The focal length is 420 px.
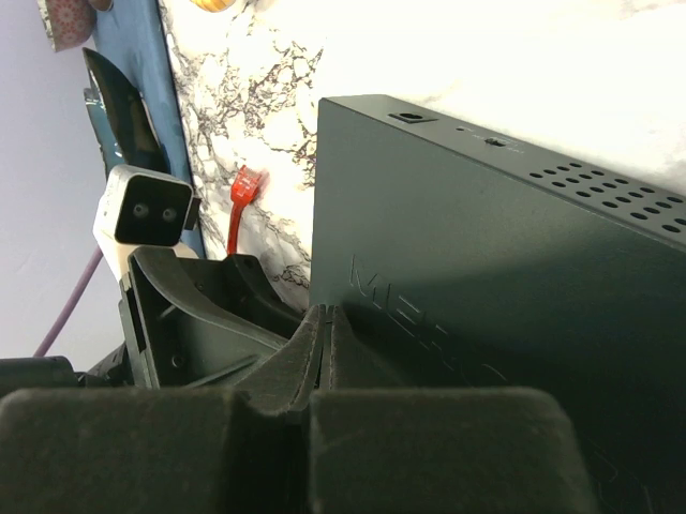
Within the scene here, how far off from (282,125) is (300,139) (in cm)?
1.7

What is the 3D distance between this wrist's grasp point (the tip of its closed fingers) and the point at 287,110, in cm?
10.3

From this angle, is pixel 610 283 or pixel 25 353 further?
pixel 25 353

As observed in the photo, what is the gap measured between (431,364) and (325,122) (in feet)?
0.26

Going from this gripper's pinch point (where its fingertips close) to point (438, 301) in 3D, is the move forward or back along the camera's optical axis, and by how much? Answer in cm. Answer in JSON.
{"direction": "back", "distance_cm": 4.2}

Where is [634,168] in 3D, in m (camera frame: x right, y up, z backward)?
(0.060, 0.019, -0.086)

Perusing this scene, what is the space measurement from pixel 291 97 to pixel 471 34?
10.1 cm

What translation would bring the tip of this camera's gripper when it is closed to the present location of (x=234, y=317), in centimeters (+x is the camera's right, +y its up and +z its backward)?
(-4.6, -0.8, -4.7)

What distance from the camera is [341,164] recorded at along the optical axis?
12.8 centimetres

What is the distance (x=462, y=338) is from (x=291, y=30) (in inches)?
5.81

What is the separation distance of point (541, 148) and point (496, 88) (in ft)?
0.07

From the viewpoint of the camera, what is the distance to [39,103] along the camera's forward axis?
1.720 ft

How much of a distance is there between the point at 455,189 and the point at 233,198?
197 millimetres

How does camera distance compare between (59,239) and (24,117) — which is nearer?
(24,117)

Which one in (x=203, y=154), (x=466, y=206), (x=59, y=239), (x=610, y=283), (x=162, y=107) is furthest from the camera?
(x=59, y=239)

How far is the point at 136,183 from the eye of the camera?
229 mm

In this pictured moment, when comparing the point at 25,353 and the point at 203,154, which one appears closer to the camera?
the point at 203,154

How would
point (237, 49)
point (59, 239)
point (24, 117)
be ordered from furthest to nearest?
1. point (59, 239)
2. point (24, 117)
3. point (237, 49)

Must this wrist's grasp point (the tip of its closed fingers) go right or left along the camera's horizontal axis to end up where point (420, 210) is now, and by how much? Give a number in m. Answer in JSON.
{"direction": "right", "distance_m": 0.025}

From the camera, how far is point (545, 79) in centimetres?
9.7

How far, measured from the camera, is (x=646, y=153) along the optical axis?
8.4cm

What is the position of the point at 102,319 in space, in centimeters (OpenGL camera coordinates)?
(-37.8, -9.4, -64.8)

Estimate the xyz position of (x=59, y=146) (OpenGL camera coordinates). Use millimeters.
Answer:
(-378, 149, -548)

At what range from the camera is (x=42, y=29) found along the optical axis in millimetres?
507

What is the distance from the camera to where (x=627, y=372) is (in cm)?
7.2

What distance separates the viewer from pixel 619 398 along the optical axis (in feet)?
0.24

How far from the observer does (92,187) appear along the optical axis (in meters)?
0.58
